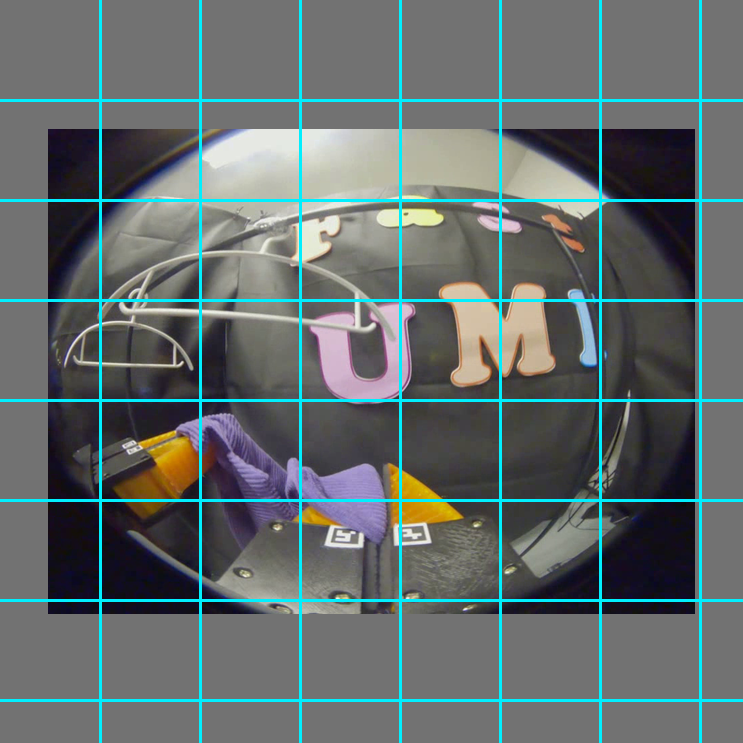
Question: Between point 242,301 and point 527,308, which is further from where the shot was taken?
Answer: Point 242,301

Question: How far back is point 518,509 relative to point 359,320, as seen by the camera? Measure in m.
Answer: 0.181 m

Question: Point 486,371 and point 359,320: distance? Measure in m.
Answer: 0.407 m

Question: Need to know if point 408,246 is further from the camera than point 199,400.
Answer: Yes

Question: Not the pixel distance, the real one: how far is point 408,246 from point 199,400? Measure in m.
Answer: 0.837 m

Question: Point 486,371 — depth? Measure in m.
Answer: 0.513 m

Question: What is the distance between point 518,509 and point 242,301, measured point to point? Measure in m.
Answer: 1.281 m

